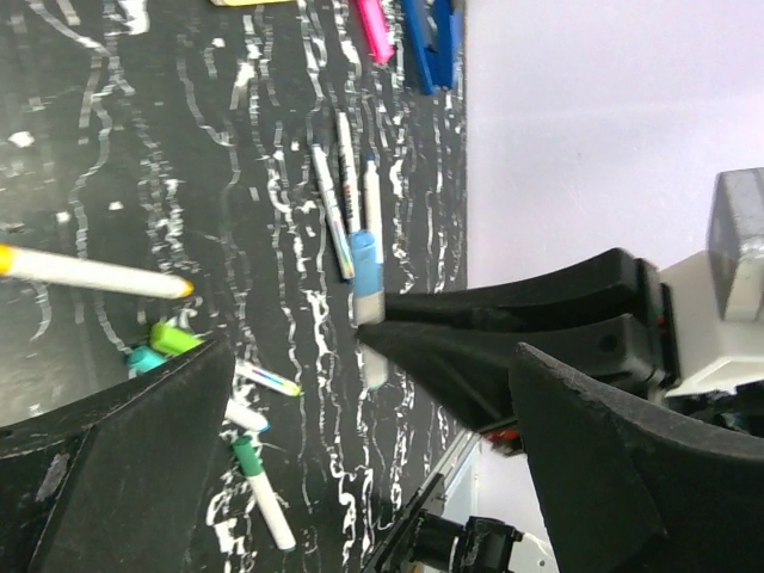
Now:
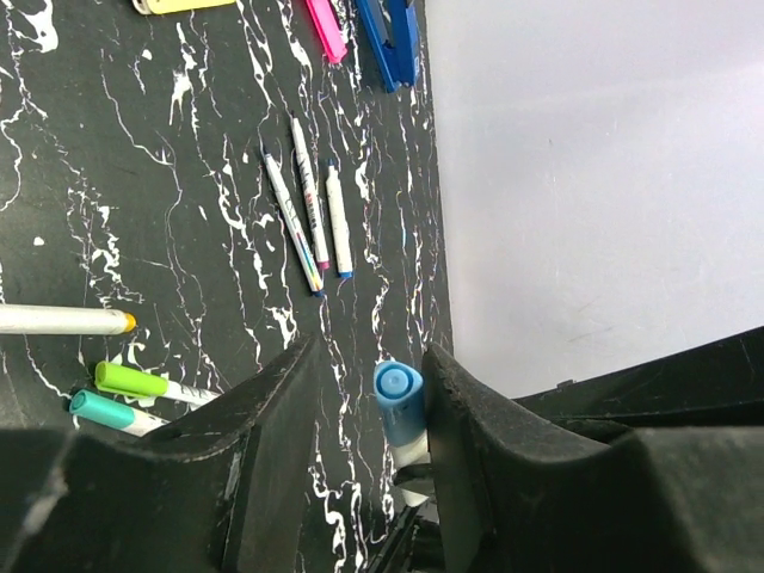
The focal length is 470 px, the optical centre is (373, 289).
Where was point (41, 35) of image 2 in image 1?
[130, 19]
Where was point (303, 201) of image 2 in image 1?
[342, 192]
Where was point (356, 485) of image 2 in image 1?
[369, 470]
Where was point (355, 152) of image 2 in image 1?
[392, 149]
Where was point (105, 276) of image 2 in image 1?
[166, 244]
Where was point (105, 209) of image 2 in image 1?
[174, 182]
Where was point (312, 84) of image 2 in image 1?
[359, 81]
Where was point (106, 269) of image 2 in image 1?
[168, 237]
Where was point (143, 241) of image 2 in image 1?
[202, 215]
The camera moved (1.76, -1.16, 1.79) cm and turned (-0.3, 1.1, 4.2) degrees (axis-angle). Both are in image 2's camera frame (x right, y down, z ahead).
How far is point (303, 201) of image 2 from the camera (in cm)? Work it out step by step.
In image 1: (342, 192)
Lens distortion: small
Corrected for the turn = (342, 192) rotated by (0.3, -1.1, -4.2) degrees = (326, 192)
Disparity in x = 326 - 303 = 23 px
Pixels from centre = 326 - 373 = -47 px
Depth = (focal length * move right - pixels from centre * move ahead) / disparity = (470 * 1.76 - (-47) * 1.79) / 23 = (827.2 - (-84.13)) / 23 = 911.33 / 23 = 39.6 cm
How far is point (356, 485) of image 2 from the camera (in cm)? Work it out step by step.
In image 1: (369, 470)
Lens distortion: small
Corrected for the turn = (369, 470) rotated by (0.3, -1.1, -4.2) degrees = (373, 467)
Disparity in y = 467 - 485 = -18 px
Pixels from centre = 467 - 289 = 178 px
Depth = (focal length * move down - pixels from centre * move ahead) / disparity = (470 * (-1.16) - 178 * 1.79) / (-18) = (-545.2 - 318.62) / (-18) = -863.82 / (-18) = 48.0 cm
